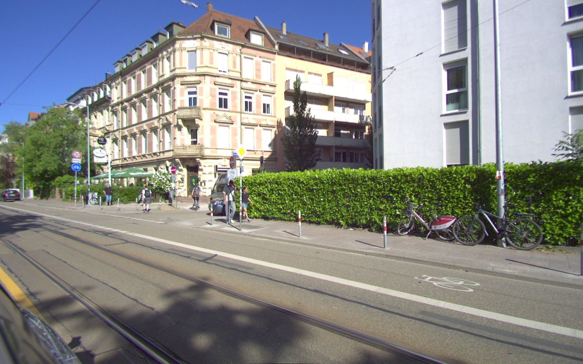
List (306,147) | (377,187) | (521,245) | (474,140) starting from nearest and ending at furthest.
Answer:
(521,245) < (377,187) < (474,140) < (306,147)

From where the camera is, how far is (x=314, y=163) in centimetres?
2868

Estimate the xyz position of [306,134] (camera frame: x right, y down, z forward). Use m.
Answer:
(1.79, -4.16, 28.01)

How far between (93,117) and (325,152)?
35.2 m

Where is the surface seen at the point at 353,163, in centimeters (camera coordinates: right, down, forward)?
(815, -209, 3722)

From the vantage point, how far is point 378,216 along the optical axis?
9658 mm

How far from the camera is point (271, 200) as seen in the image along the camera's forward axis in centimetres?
1269

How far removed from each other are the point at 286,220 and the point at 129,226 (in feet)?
22.6

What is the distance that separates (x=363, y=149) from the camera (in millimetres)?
36633

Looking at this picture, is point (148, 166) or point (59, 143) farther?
point (59, 143)

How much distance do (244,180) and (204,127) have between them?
16838 mm

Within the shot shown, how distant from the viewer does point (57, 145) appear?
115ft

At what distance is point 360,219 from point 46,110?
43.2 m

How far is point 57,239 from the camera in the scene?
30.4ft

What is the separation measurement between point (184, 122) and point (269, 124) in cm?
856

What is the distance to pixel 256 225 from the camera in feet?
39.3

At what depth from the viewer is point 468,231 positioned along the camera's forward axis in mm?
7882

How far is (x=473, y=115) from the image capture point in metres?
13.0

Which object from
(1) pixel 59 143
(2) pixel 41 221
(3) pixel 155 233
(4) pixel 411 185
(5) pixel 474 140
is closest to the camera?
(4) pixel 411 185

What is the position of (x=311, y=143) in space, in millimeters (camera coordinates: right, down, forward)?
(2294, -3301, 27761)

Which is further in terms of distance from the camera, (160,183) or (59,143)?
(59,143)

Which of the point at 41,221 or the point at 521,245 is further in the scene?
the point at 41,221

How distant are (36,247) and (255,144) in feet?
78.9
